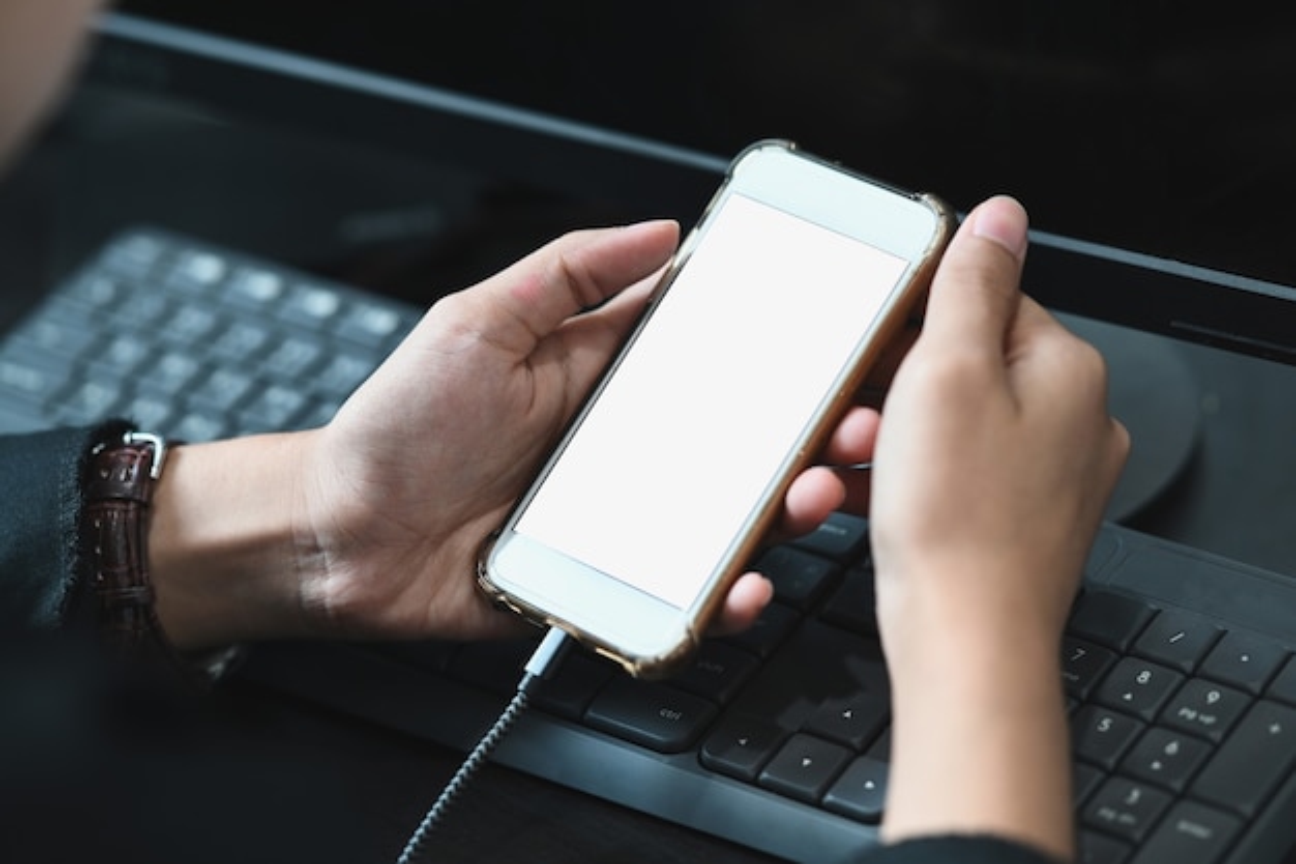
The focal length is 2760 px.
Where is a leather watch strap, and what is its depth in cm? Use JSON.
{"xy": [125, 539], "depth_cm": 71.5}
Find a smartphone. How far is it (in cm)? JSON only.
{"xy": [715, 407], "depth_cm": 67.4}
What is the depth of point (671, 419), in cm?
67.8
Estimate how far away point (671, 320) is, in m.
0.69
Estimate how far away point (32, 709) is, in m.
0.55
